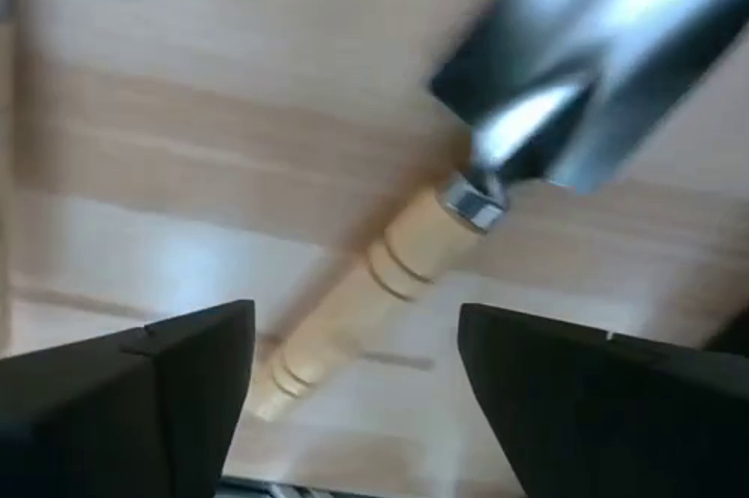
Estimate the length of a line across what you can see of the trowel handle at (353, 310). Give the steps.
Real size ≈ 1.6 cm
Edge pixels: (331, 288), (374, 331)
Size in pixels = √((374 - 331)² + (331 - 288)²) = 61 px
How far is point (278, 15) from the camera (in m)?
0.095
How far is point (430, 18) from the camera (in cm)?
9.3
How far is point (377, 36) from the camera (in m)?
0.096
